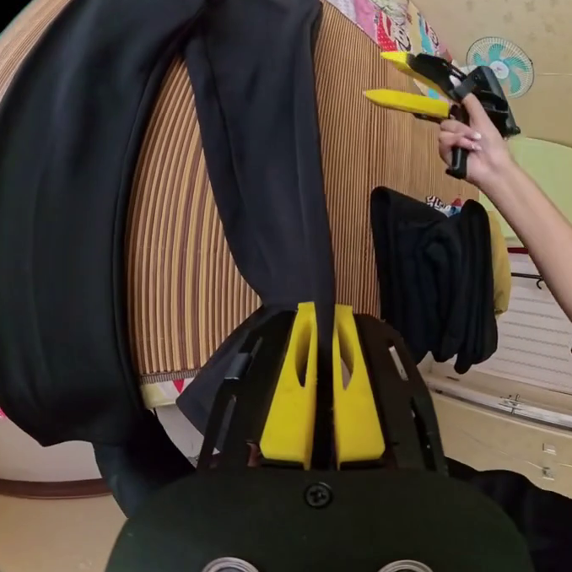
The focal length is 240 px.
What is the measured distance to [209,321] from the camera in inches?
16.19

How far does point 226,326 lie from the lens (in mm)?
430

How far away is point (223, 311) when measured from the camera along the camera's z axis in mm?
426

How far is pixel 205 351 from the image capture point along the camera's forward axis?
1.346ft

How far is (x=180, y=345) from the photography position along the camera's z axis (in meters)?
0.386

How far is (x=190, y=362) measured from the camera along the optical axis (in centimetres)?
39.4

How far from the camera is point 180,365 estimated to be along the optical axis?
1.259 feet

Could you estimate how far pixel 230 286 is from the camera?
1.412 feet

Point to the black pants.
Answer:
(47, 175)
